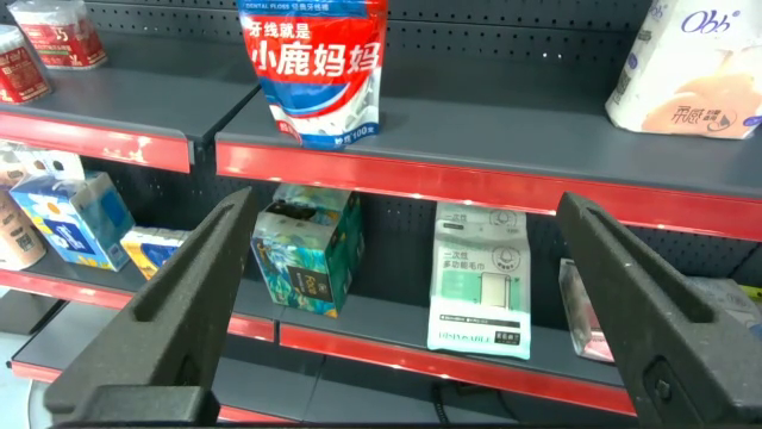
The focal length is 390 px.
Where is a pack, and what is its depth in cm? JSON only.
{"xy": [313, 39], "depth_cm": 38.2}
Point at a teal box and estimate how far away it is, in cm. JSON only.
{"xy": [75, 209], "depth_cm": 81.5}
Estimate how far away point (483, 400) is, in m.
1.043
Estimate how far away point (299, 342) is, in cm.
78.7
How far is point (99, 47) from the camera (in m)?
0.646
